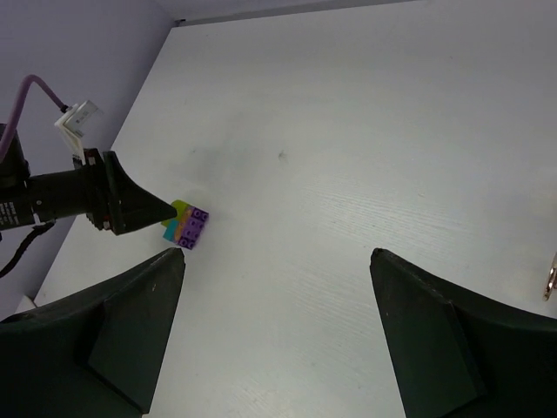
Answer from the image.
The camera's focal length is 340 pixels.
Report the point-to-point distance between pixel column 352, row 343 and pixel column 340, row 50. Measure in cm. 40.2
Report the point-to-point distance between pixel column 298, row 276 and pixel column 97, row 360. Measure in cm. 34.3
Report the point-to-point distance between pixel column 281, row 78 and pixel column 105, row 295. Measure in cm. 51.8
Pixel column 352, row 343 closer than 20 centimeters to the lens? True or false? false
